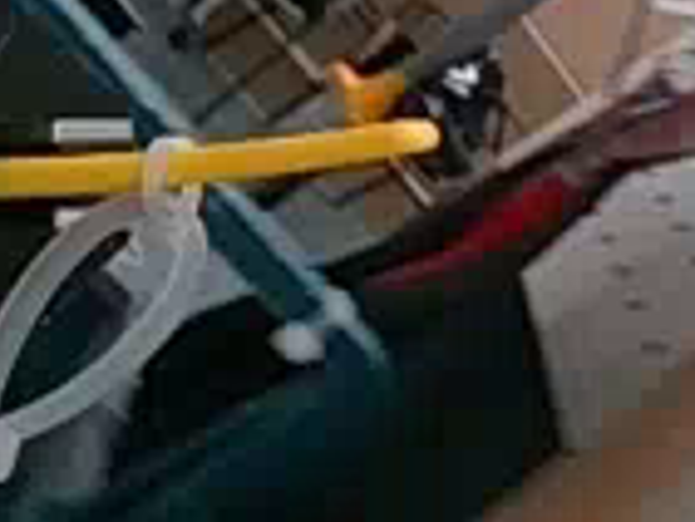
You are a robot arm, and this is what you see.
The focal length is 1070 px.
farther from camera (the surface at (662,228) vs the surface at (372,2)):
surface at (372,2)
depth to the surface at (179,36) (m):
3.4
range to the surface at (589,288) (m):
0.4
